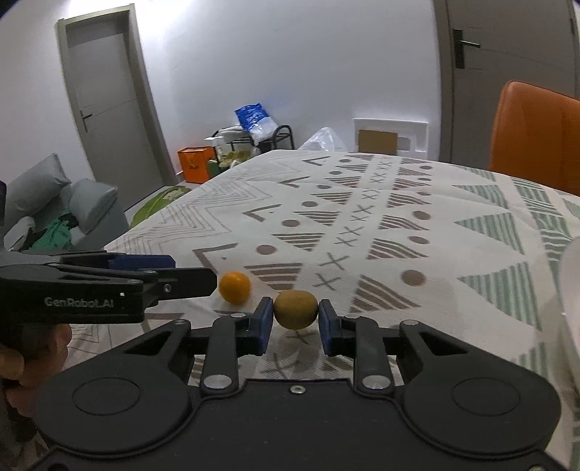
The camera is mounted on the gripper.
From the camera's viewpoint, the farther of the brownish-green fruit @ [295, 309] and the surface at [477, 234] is the surface at [477, 234].
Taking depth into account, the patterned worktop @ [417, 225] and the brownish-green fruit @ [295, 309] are 170 millimetres apart.
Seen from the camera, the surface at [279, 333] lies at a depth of 176 millimetres.
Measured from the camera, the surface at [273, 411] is 48 millimetres away.
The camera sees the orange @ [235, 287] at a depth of 195 millimetres.
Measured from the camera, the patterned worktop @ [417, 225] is 244 millimetres away.
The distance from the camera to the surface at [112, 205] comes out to 1268 millimetres.
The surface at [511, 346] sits 125 millimetres from the camera.
